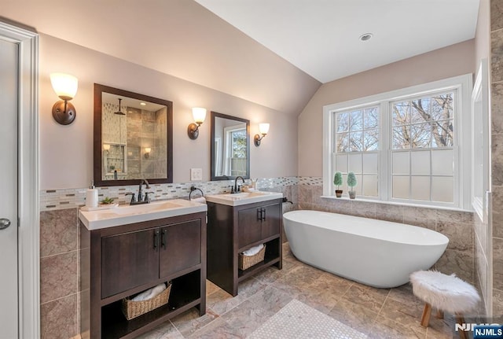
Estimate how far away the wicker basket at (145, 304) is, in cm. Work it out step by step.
Endpoints: (122, 311), (170, 292)
Actual size ≈ 40.8 cm
Size in the image = √((170 − 122)² + (311 − 292)²) = 52 px
Focal length ≈ 210 px
Distance from the camera = focal length × actual size / size in the image = 210 × 40.8 / 52 = 164.8 cm
